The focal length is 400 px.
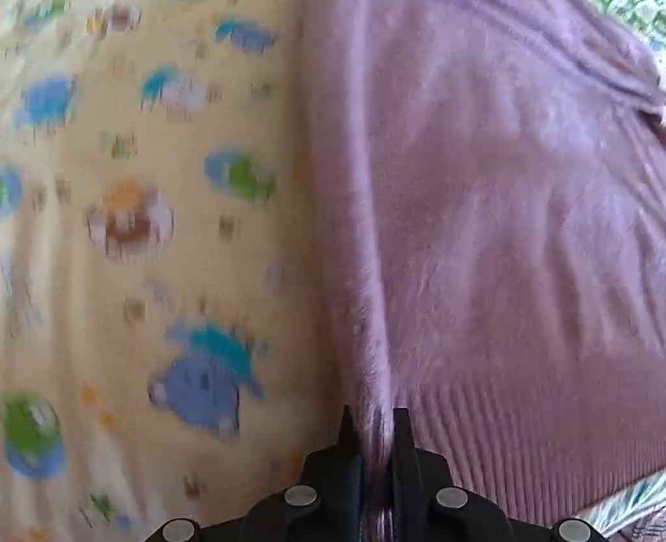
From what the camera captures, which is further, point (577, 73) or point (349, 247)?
point (577, 73)

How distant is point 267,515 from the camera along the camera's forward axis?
0.06 meters

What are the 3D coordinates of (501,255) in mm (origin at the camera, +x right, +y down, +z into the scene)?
(75, -8, 169)

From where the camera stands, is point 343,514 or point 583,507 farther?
point 583,507

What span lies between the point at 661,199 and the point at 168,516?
423mm

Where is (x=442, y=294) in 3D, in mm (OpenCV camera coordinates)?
(42, 9, 150)

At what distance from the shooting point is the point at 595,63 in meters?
0.33

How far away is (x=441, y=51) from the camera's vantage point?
22.0cm

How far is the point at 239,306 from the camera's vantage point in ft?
0.41

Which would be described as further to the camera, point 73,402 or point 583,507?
point 583,507

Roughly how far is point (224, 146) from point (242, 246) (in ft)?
0.14

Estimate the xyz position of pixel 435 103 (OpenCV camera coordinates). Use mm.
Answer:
(52, -89, 192)

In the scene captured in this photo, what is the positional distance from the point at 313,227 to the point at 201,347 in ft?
0.19

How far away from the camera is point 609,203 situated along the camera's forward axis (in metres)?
0.23

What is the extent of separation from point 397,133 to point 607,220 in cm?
16.3

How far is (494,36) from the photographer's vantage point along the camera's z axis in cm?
26.2

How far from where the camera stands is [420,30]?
221 millimetres

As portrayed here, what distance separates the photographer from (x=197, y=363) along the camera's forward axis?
0.11 m

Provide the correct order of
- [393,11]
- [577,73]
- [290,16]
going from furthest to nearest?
[577,73] → [393,11] → [290,16]

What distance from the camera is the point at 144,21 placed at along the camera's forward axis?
5.79 inches

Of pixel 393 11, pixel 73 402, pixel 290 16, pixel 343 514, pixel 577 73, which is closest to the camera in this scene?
pixel 343 514

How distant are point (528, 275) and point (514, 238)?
0.062 ft

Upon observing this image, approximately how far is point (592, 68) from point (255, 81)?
38.3 centimetres
